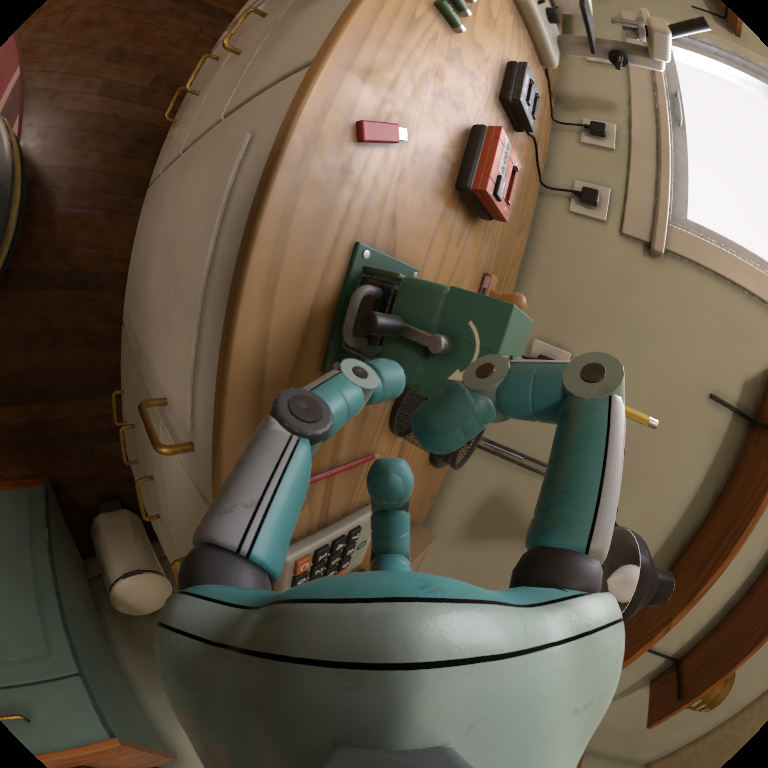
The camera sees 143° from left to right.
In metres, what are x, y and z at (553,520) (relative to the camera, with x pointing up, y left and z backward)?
(-0.026, -0.032, -0.048)

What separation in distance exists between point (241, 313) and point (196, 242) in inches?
4.59

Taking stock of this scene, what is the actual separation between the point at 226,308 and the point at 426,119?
0.248 m

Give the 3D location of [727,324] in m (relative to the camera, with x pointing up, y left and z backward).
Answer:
(0.117, -0.673, -0.320)

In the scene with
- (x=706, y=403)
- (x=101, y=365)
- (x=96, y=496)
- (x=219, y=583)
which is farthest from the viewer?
(x=96, y=496)

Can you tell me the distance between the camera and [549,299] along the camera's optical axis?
1.828ft

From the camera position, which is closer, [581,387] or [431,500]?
[581,387]

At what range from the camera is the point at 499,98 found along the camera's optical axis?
27.4 centimetres

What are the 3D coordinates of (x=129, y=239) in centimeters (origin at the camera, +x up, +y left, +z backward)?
(41.8, 73.6, -60.4)

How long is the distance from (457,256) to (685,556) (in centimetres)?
76.0

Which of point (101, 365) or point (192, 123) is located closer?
point (192, 123)

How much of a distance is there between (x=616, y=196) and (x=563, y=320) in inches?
12.41

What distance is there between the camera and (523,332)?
0.690 feet

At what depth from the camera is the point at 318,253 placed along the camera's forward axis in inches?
7.93

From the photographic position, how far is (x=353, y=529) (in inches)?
14.61

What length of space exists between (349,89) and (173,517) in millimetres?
551

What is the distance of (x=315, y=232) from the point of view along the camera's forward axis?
0.628 feet

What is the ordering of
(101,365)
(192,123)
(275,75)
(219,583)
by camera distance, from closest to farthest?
(219,583), (275,75), (192,123), (101,365)

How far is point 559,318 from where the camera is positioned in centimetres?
54.9

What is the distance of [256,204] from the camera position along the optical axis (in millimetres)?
156

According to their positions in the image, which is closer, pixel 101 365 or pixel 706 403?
pixel 706 403

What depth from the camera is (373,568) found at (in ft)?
0.374

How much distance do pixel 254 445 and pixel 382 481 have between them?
0.053 meters
